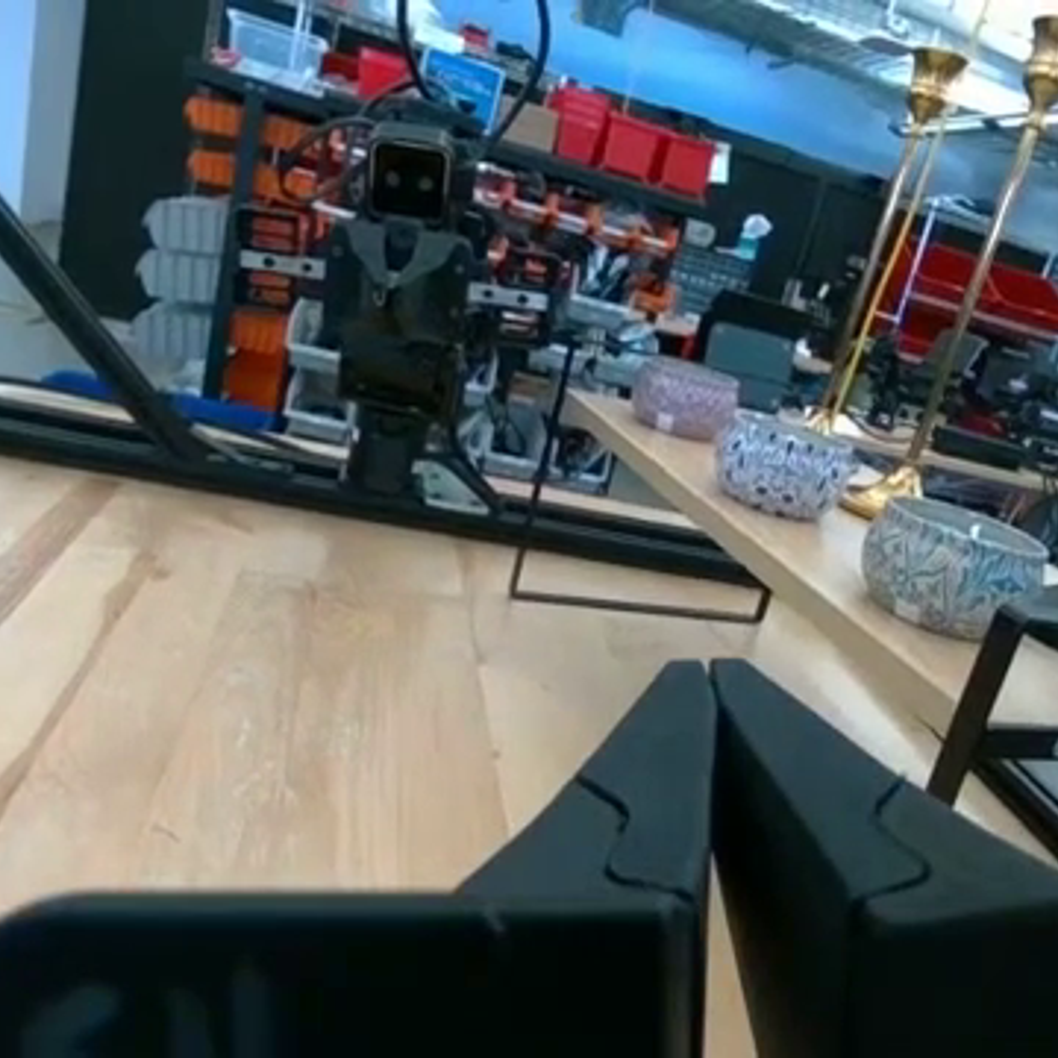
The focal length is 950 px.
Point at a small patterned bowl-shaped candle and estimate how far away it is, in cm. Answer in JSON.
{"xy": [947, 562], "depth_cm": 31.5}
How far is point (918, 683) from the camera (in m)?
0.287
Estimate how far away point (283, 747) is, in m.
0.418
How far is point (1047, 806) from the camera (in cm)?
53.1
